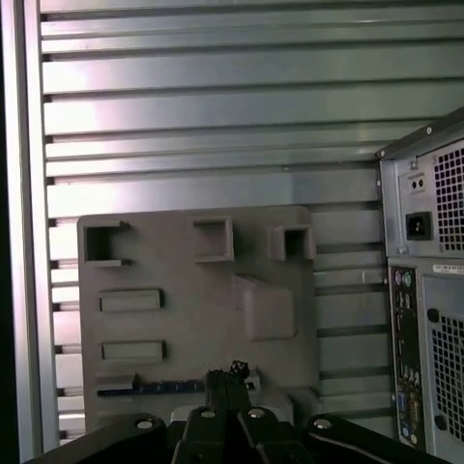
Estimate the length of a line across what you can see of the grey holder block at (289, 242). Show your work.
Physical size ≈ 4.3 cm
Edge pixels: (267, 243), (314, 241)
Size in the image = √((314 - 267)² + (243 - 241)²) = 47 px
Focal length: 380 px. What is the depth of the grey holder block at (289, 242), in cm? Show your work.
Depth = focal length × physical size / size in the image = 380 × 4.3 / 47 = 34.8 cm
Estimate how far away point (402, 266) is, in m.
0.328
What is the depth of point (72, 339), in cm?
35.6
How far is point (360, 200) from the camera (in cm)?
36.6
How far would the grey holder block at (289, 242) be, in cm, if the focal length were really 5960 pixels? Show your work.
Depth = focal length × physical size / size in the image = 5960 × 4.3 / 47 = 545.3 cm
